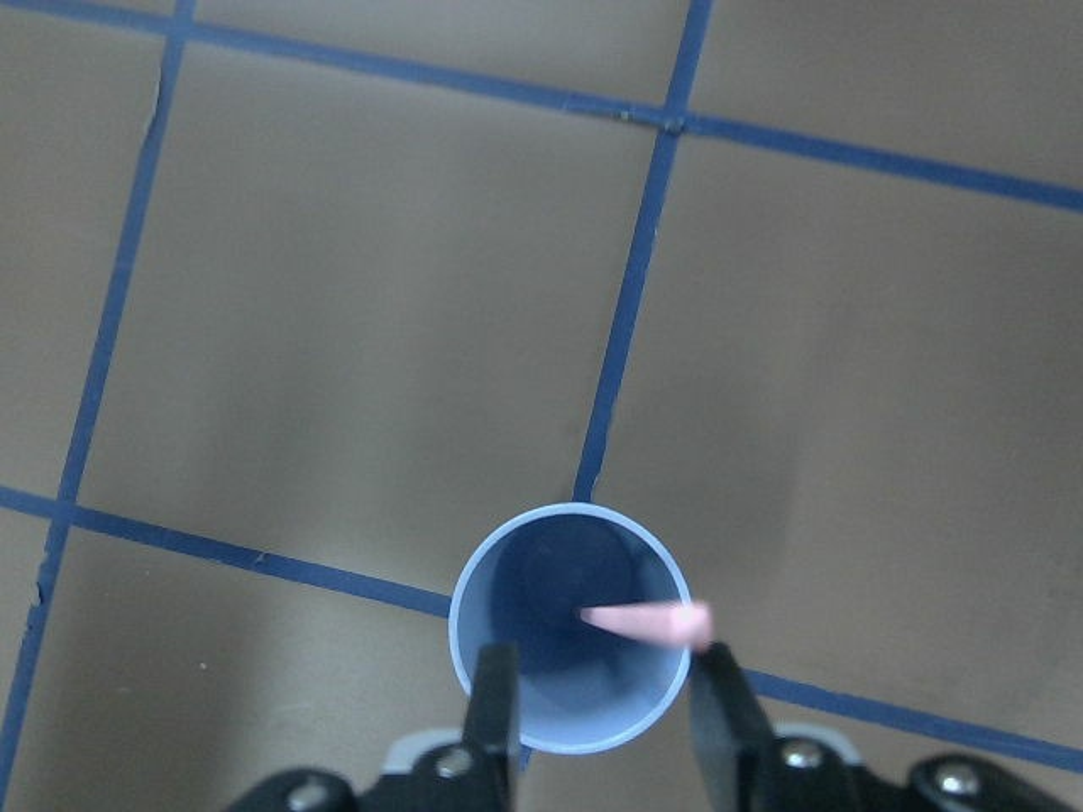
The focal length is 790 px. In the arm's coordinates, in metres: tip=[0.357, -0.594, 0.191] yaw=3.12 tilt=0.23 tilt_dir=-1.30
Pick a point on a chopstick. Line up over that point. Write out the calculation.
Chopstick: at (654, 625)
Spot straight below the gripper: (605, 582)
Offset right in the picture ≈ 0.018 m
Offset up in the picture ≈ -0.010 m
Picture right, in the arm's axes = (cos(yaw), sin(yaw)) = (cos(3.12), sin(3.12)) = (-1.000, 0.022)
Picture up, in the arm's axes = (-sin(yaw), cos(yaw)) = (-0.022, -1.000)
Move = offset right × picture right + offset up × picture up = 0.018 × (-1.000, 0.022) + (-0.010) × (-0.022, -1.000) = (-0.018, 0.010) m
New position = tip + move = (0.357, -0.594) + (-0.018, 0.010) = (0.339, -0.584) m
Length of the move = √((-0.018)² + 0.010²) = 0.021 m
Lined up to begin with (within 0.02 m)? 0.021 ≥ 0.02, so no
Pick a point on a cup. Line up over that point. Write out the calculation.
Cup: at (544, 667)
Spot straight below the gripper: (605, 582)
Offset right in the picture ≈ -0.024 m
Offset up in the picture ≈ -0.029 m
Picture right, in the arm's axes = (cos(yaw), sin(yaw)) = (cos(3.12), sin(3.12)) = (-1.000, 0.022)
Picture up, in the arm's axes = (-sin(yaw), cos(yaw)) = (-0.022, -1.000)
Move = offset right × picture right + offset up × picture up = -0.024 × (-1.000, 0.022) + (-0.029) × (-0.022, -1.000) = (0.025, 0.028) m
New position = tip + move = (0.357, -0.594) + (0.025, 0.028) = (0.382, -0.566) m
Length of the move = √(0.025² + 0.028²) = 0.038 m
Lined up to begin with (within 0.02 m)? 0.038 ≥ 0.02, so no
